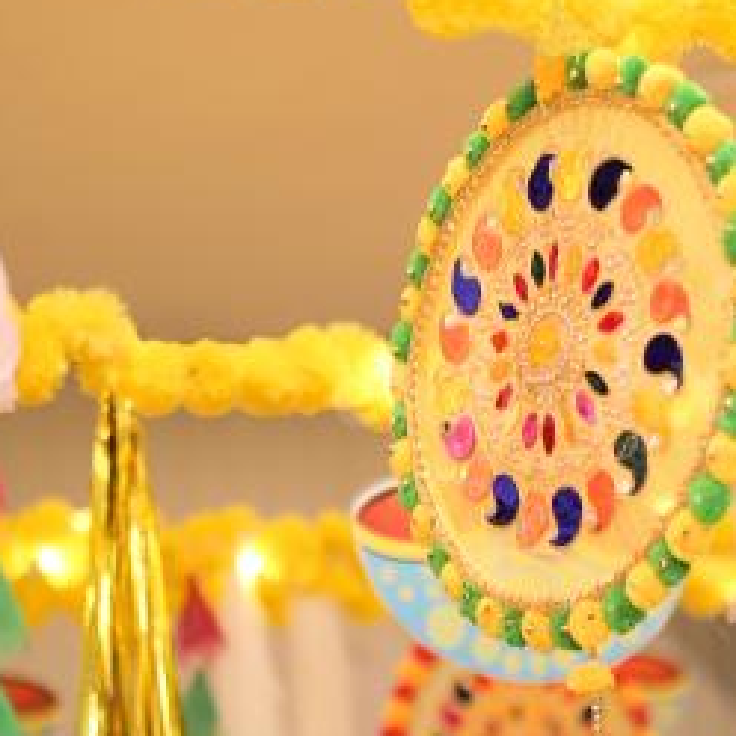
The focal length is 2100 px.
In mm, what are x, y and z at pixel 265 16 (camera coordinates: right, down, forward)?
(-177, -614, 3727)

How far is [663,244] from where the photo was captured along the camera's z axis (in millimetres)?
1906

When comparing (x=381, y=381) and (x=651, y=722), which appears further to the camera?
(x=651, y=722)

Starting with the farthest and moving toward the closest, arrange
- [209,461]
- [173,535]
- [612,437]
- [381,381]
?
[209,461], [173,535], [381,381], [612,437]

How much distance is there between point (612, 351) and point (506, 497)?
0.19 m

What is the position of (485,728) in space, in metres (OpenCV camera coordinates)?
(0.23, 0.72, 4.20)

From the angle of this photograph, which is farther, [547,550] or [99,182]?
[99,182]

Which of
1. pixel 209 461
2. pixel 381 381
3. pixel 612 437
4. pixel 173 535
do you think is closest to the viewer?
pixel 612 437

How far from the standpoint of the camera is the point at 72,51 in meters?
3.81

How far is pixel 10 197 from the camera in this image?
4460 millimetres

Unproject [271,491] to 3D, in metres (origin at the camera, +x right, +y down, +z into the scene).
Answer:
(-0.26, 0.34, 5.80)

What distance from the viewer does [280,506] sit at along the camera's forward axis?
19.0 ft

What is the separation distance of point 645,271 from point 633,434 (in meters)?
0.15

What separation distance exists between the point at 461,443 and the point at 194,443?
371 cm

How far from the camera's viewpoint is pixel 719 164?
72.9 inches

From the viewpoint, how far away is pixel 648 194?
6.33ft

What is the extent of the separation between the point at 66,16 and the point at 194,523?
91 cm

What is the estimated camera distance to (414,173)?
14.5ft

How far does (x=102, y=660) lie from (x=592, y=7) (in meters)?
0.96

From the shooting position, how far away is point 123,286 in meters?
5.01

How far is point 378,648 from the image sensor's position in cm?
586

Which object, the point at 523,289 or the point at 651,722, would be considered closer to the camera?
the point at 523,289

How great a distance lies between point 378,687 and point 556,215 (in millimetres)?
3894
